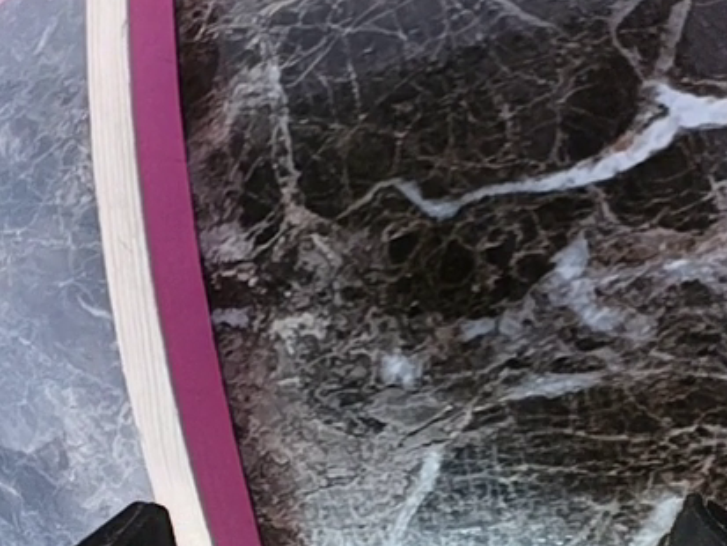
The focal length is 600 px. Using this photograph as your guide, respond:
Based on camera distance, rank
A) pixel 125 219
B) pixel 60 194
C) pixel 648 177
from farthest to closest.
pixel 60 194 > pixel 125 219 > pixel 648 177

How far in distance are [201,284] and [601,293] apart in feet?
0.303

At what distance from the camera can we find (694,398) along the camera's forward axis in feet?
0.352

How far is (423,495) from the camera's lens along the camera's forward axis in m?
0.131

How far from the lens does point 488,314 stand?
0.402 ft

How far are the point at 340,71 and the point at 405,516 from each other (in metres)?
0.103

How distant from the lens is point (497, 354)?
0.401 feet

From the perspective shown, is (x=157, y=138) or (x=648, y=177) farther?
(x=157, y=138)

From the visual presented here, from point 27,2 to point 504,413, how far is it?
19.7cm

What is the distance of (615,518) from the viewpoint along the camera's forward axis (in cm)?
11.5

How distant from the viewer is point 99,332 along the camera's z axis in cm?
16.5

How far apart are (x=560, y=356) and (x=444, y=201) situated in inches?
1.58

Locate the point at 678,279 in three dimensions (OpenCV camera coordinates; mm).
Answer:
(62, 2, 107)

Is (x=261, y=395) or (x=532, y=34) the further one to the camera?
(x=261, y=395)

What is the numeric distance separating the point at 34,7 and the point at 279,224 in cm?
12.5

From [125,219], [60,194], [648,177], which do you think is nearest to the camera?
[648,177]

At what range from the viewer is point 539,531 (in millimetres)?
121

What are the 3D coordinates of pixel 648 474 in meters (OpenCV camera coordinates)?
(0.059, 0.043, 0.112)

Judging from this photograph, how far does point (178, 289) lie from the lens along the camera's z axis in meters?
0.138

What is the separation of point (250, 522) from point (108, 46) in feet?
0.403

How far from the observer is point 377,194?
13.0 centimetres

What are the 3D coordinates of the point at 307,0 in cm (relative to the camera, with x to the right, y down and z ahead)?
(-1.4, -6.4, 13.3)
